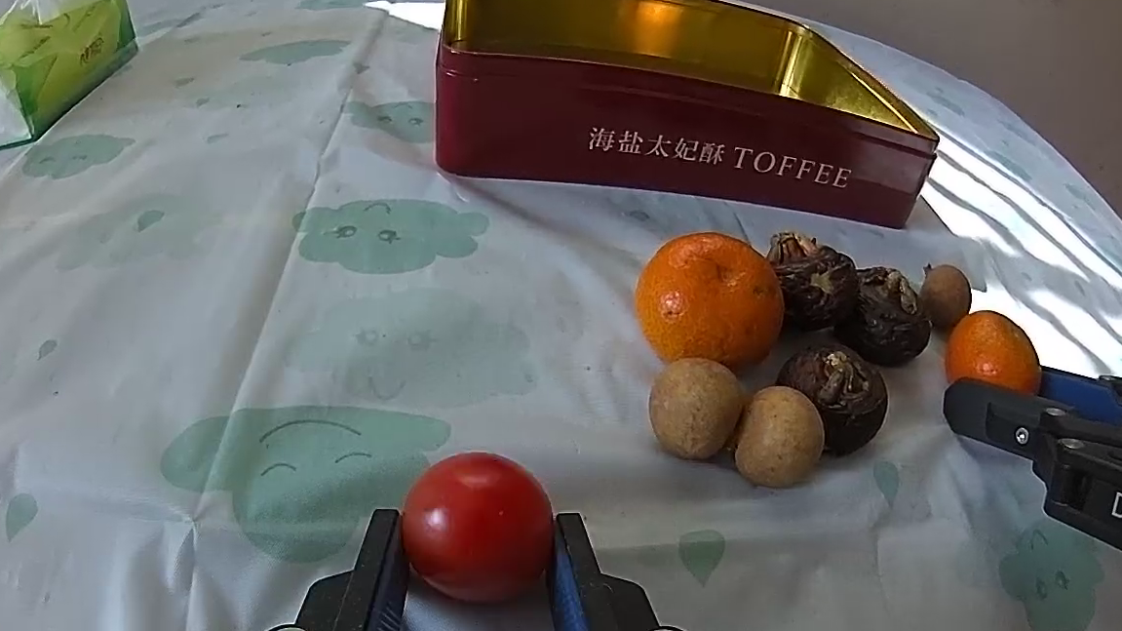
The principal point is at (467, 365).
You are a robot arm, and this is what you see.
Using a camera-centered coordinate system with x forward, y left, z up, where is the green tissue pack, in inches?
9.6, 10.2, 7.3
